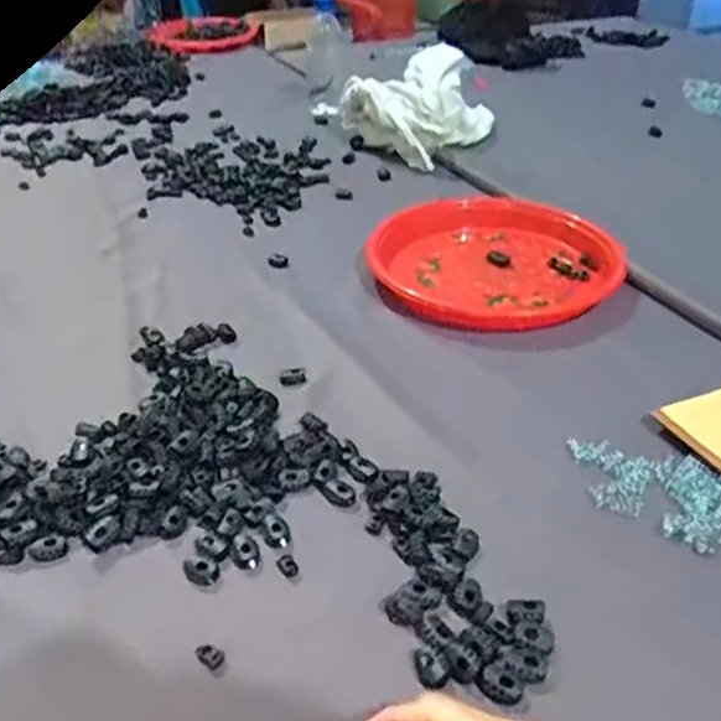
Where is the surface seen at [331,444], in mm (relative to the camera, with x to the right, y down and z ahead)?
(-21, 61, 551)

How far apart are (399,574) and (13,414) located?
13.69 inches

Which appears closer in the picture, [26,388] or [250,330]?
[26,388]

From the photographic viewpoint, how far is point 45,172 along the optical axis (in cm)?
107.3

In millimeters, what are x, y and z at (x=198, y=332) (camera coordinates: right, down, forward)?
(-147, -25, 684)

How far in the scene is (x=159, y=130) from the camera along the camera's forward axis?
120.2 cm

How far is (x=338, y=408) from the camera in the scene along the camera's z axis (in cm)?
60.5

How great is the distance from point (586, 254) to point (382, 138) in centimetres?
41.9

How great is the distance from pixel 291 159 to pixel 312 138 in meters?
0.110

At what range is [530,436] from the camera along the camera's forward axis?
571 mm

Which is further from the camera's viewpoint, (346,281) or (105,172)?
(105,172)

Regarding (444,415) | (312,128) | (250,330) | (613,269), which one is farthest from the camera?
(312,128)

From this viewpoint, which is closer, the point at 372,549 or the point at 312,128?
the point at 372,549

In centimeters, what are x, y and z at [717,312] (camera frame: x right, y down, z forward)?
(72.5, -9.7, 152.6)

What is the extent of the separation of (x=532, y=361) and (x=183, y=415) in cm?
29.9

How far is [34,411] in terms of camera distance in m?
0.607

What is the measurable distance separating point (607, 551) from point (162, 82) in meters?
1.252

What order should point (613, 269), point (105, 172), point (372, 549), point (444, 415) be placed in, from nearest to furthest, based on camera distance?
point (372, 549), point (444, 415), point (613, 269), point (105, 172)

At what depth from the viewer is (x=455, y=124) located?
3.621 feet

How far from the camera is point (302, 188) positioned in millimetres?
984

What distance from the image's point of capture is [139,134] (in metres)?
1.193

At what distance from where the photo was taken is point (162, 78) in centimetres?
144.7

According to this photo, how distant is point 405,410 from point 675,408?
0.683ft
